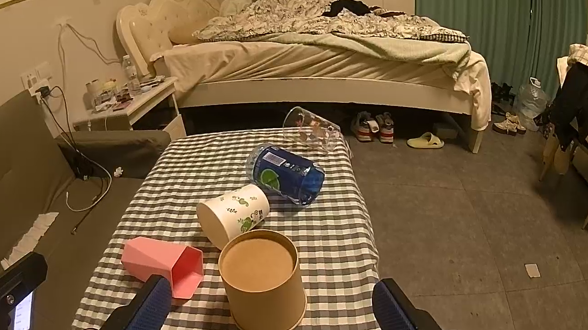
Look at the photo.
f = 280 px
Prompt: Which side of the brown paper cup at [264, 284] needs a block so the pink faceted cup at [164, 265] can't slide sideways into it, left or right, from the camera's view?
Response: left

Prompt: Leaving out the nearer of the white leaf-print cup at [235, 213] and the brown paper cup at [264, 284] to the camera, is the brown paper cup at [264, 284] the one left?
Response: no

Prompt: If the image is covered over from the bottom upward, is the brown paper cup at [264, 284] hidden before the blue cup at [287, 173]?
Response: yes

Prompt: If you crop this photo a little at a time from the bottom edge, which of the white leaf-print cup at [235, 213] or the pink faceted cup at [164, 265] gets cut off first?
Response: the pink faceted cup

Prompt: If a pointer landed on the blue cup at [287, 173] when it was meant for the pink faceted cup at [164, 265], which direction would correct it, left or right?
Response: left

